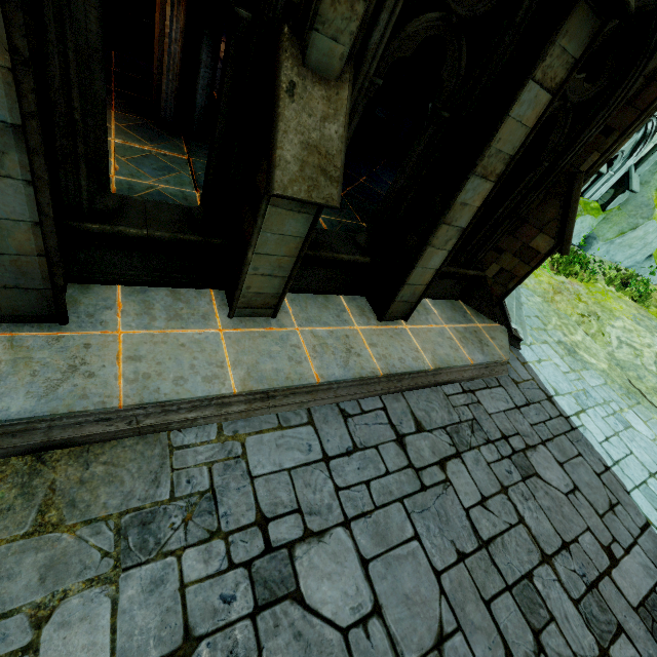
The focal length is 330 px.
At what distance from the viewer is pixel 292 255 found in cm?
405

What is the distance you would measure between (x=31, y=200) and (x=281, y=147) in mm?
2115

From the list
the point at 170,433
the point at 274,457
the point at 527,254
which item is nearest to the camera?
the point at 170,433

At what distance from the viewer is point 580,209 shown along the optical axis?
13.2 m

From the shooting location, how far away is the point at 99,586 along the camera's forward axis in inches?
101

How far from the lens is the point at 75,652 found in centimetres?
232

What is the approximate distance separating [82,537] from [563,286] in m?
13.9

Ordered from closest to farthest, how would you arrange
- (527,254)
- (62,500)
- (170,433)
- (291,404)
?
(62,500) → (170,433) → (291,404) → (527,254)

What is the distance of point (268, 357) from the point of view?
4332 mm

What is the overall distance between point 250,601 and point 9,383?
290 centimetres

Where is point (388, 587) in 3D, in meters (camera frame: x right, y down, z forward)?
(0.62, 2.68, 3.39)

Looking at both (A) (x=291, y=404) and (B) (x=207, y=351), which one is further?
(A) (x=291, y=404)

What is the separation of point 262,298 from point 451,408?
3637 millimetres

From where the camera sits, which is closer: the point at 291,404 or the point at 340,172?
the point at 340,172

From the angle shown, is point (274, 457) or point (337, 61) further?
point (274, 457)

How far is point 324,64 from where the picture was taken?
2.99 meters

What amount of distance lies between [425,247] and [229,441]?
12.5ft

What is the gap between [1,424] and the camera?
9.18ft

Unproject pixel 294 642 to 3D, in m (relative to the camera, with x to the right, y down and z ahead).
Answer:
(-0.30, 2.70, 2.82)

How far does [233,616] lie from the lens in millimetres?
2771

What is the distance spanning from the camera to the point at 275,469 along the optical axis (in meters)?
3.72

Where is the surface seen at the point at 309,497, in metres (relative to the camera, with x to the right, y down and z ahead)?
(-0.21, 1.88, 3.67)

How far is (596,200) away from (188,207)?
16241 millimetres
